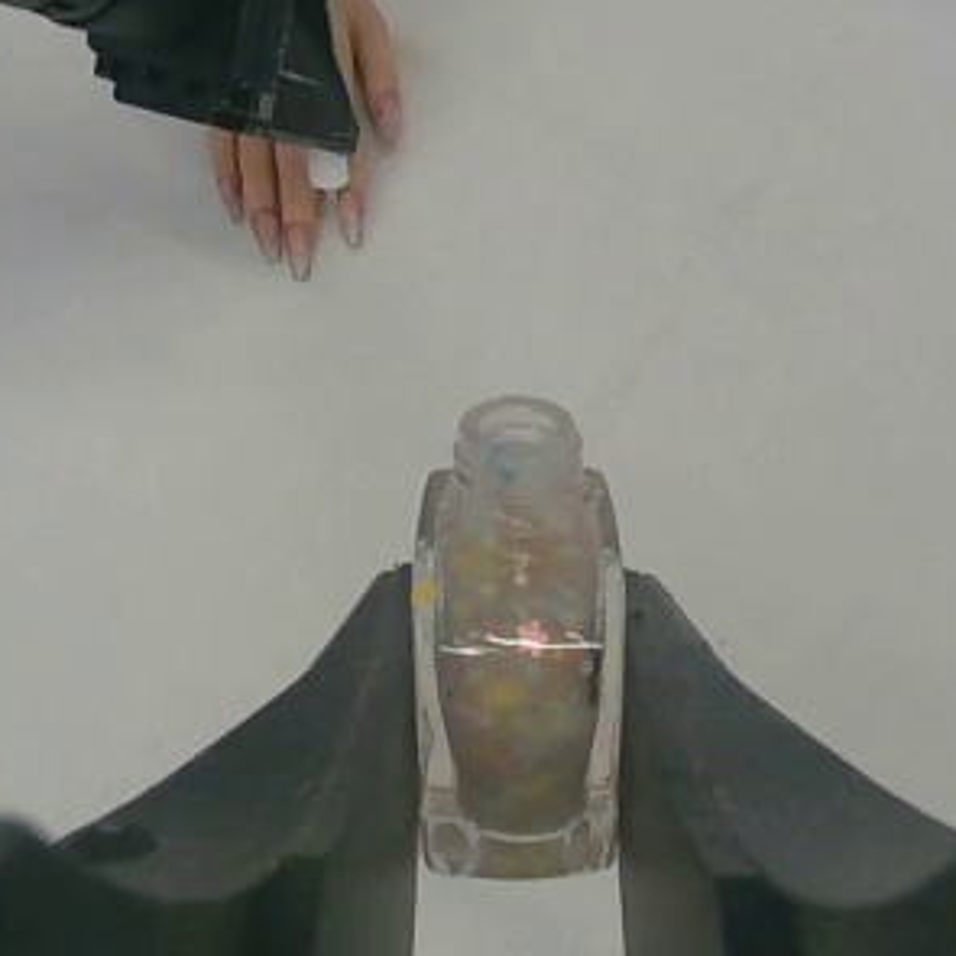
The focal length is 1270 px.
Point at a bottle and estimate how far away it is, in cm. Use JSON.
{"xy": [520, 575], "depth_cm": 12.0}
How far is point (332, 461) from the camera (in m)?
0.490
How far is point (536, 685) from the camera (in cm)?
11.7
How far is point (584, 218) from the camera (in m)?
0.552
